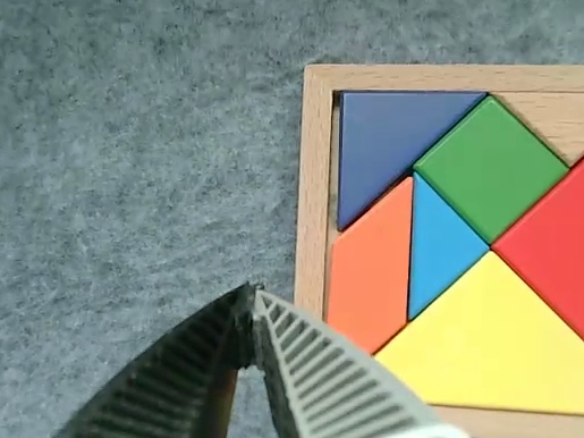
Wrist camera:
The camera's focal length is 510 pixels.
The distance from the camera to the square wooden tray at pixel (x=314, y=180) is 174 mm.
The vector from the wood-toned triangle at pixel (x=572, y=121) to the square wooden tray at pixel (x=314, y=180) has a length of 84 mm.
The depth of the wood-toned triangle at pixel (x=572, y=121) is 167 mm.
The spot at (x=373, y=16) lies at roughly 189 mm from the camera.
The estimated depth of the spot at (x=116, y=158) from the camera is 189 mm.
The range from the camera to the spot at (x=558, y=48) is 181 mm.
In the depth comparison of the spot at (x=225, y=94) and the spot at (x=269, y=335), the closer one is the spot at (x=269, y=335).
